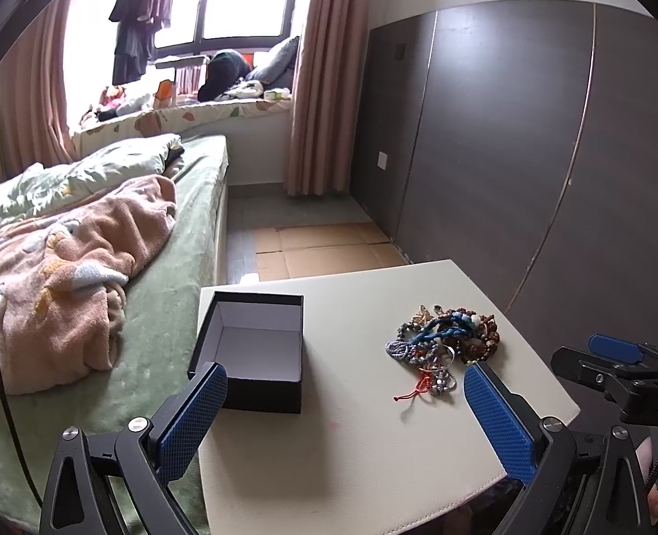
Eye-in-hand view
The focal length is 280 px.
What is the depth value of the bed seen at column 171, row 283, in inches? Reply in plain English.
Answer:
Relative to the camera, the bed seen at column 171, row 283 sits at a depth of 15.5in.
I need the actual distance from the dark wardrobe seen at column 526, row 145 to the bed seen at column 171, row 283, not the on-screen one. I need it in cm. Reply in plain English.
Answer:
Measured point to point, the dark wardrobe seen at column 526, row 145 and the bed seen at column 171, row 283 are 89.2cm apart.
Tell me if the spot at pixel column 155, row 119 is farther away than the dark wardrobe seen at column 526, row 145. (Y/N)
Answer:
Y
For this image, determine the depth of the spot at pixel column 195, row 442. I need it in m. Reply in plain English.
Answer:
The spot at pixel column 195, row 442 appears at a camera distance of 0.073m.
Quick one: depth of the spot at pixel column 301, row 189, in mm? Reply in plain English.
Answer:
From the lens, the spot at pixel column 301, row 189 is about 1722mm away.
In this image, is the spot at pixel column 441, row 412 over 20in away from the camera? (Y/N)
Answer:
N
